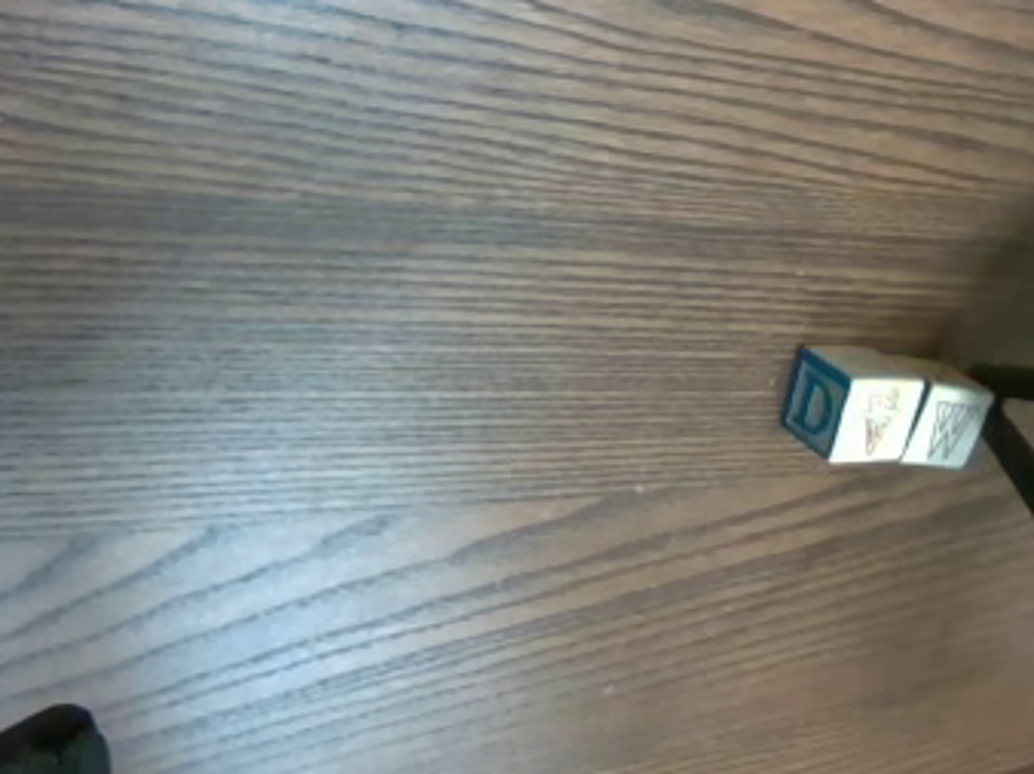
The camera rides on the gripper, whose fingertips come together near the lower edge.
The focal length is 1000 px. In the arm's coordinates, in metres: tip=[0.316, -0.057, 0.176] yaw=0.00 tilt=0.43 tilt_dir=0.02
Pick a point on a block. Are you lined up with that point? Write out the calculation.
Block: at (858, 390)
Where the gripper would land: (296, 249)
Offset right in the picture ~ 0.158 m
Offset up in the picture ~ -0.054 m
Picture right, in the arm's axes = (cos(yaw), sin(yaw)) = (cos(0.00), sin(0.00)) = (1.000, 0.000)
Picture up, in the arm's axes = (-sin(yaw), cos(yaw)) = (0.000, 1.000)
Move = offset right * picture right + offset up * picture up = 0.158 * (1.000, 0.000) + (-0.054) * (0.000, 1.000) = (0.158, -0.054) m
New position = tip + move = (0.316, -0.057) + (0.158, -0.054) = (0.474, -0.111) m
Distance to move = sqrt(0.158**2 + (-0.054)**2) = 0.167 m
Lined up (within 0.02 m)? 0.167 >= 0.02, so no
